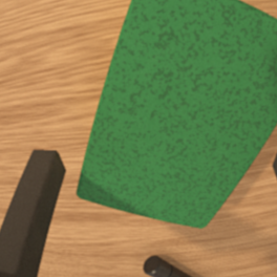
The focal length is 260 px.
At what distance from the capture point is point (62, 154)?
0.127m

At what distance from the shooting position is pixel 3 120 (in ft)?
0.391

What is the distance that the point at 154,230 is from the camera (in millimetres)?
155

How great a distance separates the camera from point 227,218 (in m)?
0.146
